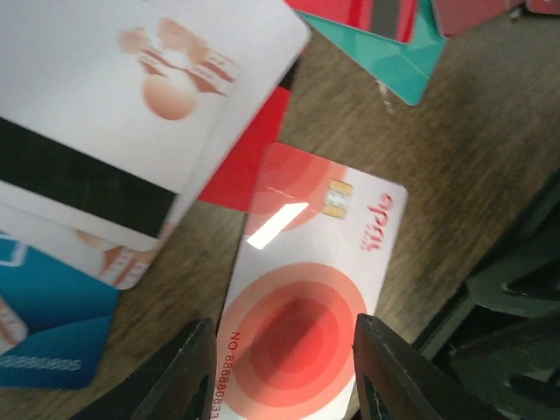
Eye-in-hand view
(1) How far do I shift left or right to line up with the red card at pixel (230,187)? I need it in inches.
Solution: I'd say 0.6 inches left.
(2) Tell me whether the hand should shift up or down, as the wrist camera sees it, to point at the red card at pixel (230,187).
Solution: Needs to go up.
